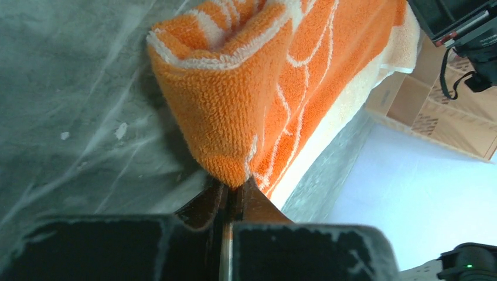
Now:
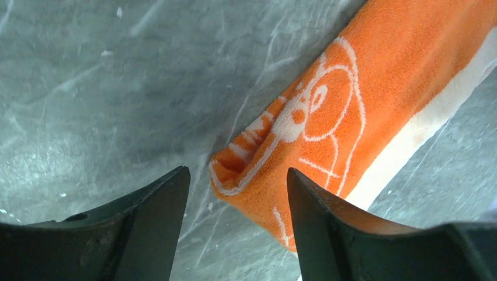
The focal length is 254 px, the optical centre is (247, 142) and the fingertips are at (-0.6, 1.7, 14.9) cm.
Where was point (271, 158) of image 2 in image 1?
[279, 36]
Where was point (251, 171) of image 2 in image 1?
[256, 41]
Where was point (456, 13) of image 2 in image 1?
out of view
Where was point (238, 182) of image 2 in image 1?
[230, 50]
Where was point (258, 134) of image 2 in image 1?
[237, 7]
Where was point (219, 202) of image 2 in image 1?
[139, 125]
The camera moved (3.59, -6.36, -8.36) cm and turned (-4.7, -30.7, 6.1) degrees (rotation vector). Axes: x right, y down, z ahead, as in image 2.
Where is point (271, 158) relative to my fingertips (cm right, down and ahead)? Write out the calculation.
Match in image 1: (279, 36)
Lens distortion: small
With the camera's turn undone = (279, 36) rotated by (4.7, 30.7, -6.1) degrees = (432, -32)
Shift in y = -32 − 158 = -190 px
Pixels from centre = -32 − 142 = -174 px
Depth = (focal length × move down − pixels from centre × move ahead) / shift = (254 × (-6.36) − (-174) × (-8.36)) / (-190) = (-1615.44 − 1454.64) / (-190) = -3070.08 / (-190) = 16.2 cm
Right of the camera = (x − centre x) × depth / focal length = (271 − 247) × 16.2 / 254 = 1.5 cm
Down from the camera = (y − centre y) × depth / focal length = (158 − 142) × 16.2 / 254 = 1.0 cm
From the fingertips = (right, down, depth) − fingertips = (1.5, 1.0, 16.2) − (-0.6, 1.7, 14.9) = (2.1, -0.7, 1.3) cm
If I closed now, would that point be between the fingertips? maybe
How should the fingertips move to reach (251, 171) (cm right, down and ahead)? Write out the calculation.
Match in image 1: (256, 41)
Lens distortion: small
With the camera's turn undone = (256, 41) rotated by (4.7, 30.7, -6.1) degrees = (398, -14)
Shift in y = -14 − 171 = -185 px
Pixels from centre = -14 − 142 = -156 px
Depth = (focal length × move down − pixels from centre × move ahead) / shift = (254 × (-6.36) − (-156) × (-8.36)) / (-185) = (-1615.44 − 1304.16) / (-185) = -2919.6 / (-185) = 15.8 cm
Right of the camera = (x − centre x) × depth / focal length = (251 − 247) × 15.8 / 254 = 0.2 cm
Down from the camera = (y − centre y) × depth / focal length = (171 − 142) × 15.8 / 254 = 1.8 cm
From the fingertips = (right, down, depth) − fingertips = (0.2, 1.8, 15.8) − (-0.6, 1.7, 14.9) = (0.8, 0.1, 0.9) cm
If I closed now, would that point be between the fingertips? yes
